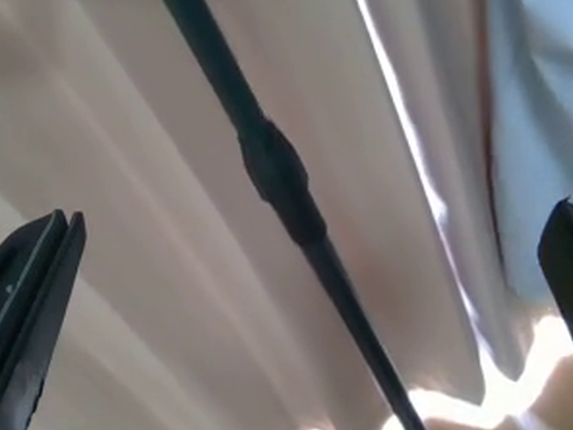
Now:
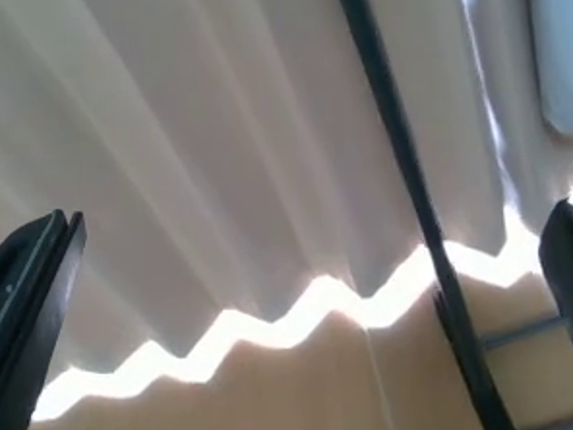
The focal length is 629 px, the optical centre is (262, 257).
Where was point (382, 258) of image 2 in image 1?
[367, 419]
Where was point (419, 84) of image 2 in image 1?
[394, 276]
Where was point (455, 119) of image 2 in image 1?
[430, 300]
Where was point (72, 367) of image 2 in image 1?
out of view
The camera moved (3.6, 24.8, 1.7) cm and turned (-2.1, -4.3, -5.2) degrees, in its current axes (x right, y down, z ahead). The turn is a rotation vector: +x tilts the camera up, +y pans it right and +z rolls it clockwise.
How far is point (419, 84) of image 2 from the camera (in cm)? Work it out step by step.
Match in image 1: (394, 276)
Lens distortion: small
With the camera's turn undone = (394, 276) rotated by (2.1, 4.3, 5.2) degrees = (443, 267)
Parallax in y = 267 − 84 = 183 px
Pixels from centre = 267 − 257 = 10 px
Depth = (focal length × move down − pixels from centre × move ahead) / parallax = (629 × 24.8 − 10 × 1.7) / 183 = (15599.2 − 17) / 183 = 15582.2 / 183 = 85.1 cm
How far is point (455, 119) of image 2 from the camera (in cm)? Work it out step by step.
Match in image 1: (430, 300)
Lens distortion: small
With the camera's turn undone = (430, 300) rotated by (2.1, 4.3, 5.2) degrees = (478, 295)
Parallax in y = 295 − 119 = 176 px
Pixels from centre = 295 − 257 = 38 px
Depth = (focal length × move down − pixels from centre × move ahead) / parallax = (629 × 24.8 − 38 × 1.7) / 176 = (15599.2 − 64.6) / 176 = 15534.6 / 176 = 88.3 cm
